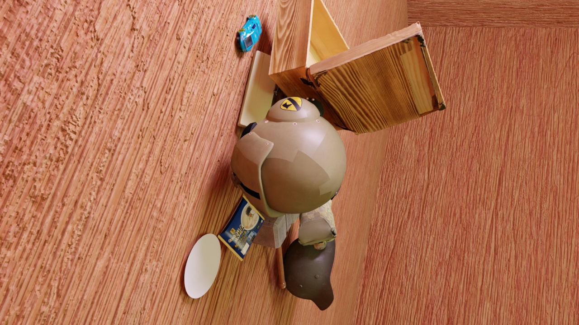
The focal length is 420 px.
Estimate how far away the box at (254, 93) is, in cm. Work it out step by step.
Endpoints: (261, 51), (243, 127)
Physical span ≈ 18.6 cm
Span in pixels = √((261 - 243)² + (127 - 51)²) = 78 px
Depth = focal length · physical span / span in pixels = 420 · 18.6 / 78 = 100.2 cm
